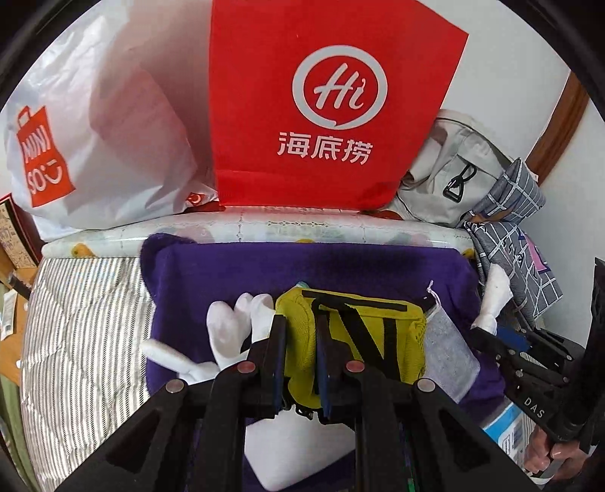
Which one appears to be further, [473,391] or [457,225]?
[457,225]

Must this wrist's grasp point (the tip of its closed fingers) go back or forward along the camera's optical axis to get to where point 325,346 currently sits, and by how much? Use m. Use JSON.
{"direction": "back", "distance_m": 0.044}

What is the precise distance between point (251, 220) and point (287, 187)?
0.066 m

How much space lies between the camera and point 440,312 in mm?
221

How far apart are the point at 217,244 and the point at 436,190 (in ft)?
0.957

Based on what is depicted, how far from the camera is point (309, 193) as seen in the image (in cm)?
25.9

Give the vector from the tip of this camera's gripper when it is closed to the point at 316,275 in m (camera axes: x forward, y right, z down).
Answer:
(0.089, 0.017, -0.023)

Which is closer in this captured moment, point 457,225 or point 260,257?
point 260,257

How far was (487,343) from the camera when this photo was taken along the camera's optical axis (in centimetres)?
13.7

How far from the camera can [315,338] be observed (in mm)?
100

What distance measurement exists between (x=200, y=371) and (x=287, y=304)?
0.081 metres

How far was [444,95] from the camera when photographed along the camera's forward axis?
6.10 inches

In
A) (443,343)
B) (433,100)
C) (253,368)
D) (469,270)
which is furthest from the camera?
(469,270)

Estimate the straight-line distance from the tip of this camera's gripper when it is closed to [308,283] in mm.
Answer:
90

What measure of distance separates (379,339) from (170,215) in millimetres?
226

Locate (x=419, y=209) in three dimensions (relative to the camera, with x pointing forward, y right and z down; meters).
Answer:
(0.312, 0.182, -0.080)

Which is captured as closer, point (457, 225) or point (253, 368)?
point (253, 368)

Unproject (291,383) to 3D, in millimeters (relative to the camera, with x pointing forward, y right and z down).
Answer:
(98, -3, 56)

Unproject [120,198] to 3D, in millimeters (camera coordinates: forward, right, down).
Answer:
(166, -169, -61)

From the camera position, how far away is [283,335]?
0.095 metres

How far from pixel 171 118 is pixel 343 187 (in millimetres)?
205

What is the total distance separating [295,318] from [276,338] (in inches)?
0.84

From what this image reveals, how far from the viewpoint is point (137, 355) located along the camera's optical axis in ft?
0.527

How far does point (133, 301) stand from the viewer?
0.185 meters

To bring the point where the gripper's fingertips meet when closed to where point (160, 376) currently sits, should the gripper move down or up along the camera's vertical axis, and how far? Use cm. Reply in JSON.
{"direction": "down", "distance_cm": 4.7}

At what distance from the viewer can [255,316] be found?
16.4cm

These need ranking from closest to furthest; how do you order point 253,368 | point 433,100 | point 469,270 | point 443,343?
point 253,368 < point 433,100 < point 443,343 < point 469,270
